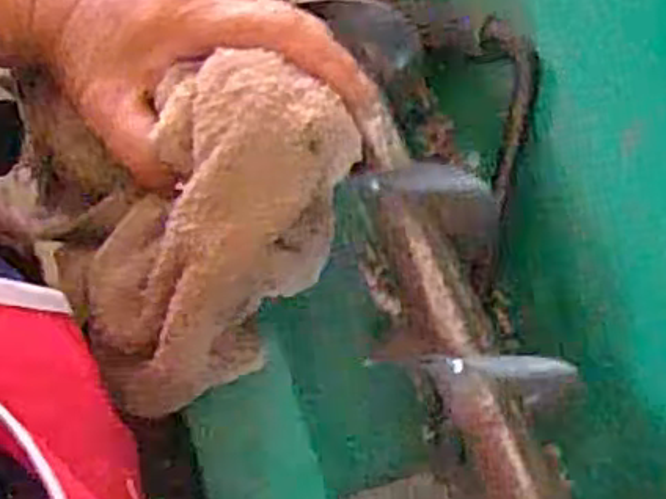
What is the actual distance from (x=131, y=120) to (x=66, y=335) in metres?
0.087

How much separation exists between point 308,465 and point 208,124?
0.158 meters

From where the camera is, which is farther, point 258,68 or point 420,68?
point 420,68

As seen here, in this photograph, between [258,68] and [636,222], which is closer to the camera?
[258,68]

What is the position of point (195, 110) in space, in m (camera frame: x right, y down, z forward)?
(-0.049, -0.050, 0.351)

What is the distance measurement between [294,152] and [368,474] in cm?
15.4

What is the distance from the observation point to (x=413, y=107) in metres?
0.466

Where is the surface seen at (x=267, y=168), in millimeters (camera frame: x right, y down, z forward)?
(-22, -27, 332)

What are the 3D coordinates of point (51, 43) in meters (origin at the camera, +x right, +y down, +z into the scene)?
(-0.115, -0.085, 0.394)

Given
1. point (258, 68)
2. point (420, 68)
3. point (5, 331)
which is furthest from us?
point (420, 68)

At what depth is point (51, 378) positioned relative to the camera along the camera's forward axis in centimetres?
33.1

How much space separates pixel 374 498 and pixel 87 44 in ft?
0.724

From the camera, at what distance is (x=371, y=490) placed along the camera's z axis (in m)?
0.414

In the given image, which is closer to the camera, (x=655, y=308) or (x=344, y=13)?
(x=344, y=13)

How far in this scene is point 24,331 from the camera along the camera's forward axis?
321 mm

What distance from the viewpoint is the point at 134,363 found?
0.390 metres

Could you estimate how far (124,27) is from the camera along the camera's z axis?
0.384 meters

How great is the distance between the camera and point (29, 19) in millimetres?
398

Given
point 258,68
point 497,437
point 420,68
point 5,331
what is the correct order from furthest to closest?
point 420,68 → point 497,437 → point 258,68 → point 5,331

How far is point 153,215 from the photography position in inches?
15.22

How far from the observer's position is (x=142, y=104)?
14.71 inches

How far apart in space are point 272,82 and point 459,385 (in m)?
0.140

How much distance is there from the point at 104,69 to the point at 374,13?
116mm
